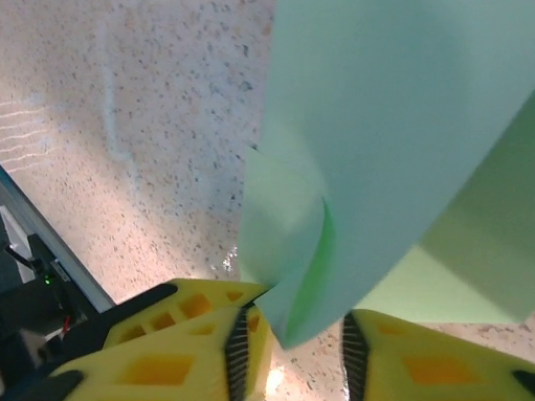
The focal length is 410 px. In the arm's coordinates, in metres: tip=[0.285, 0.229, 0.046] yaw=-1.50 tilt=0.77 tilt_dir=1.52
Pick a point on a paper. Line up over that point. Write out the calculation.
Paper: pixel (417, 32)
Spot straight below the gripper: (383, 261)
Error right in the image ~ 0.004 m
Error up in the image ~ 0.062 m
Image right, in the arm's axes = (cos(yaw), sin(yaw)) = (cos(-1.50), sin(-1.50)) = (0.071, -0.997)
Image up, in the arm's axes = (-sin(yaw), cos(yaw)) = (0.997, 0.071)
Move = error right * image right + error up * image up = 0.004 * (0.071, -0.997) + 0.062 * (0.997, 0.071) = (0.062, 0.000) m
Goal = tip + move = (0.285, 0.229) + (0.062, 0.000) = (0.347, 0.229) m
Length of the move = sqrt(0.062**2 + 0.000**2) = 0.062 m
Lined up already (within 0.02 m)? 0.062 >= 0.02, so no
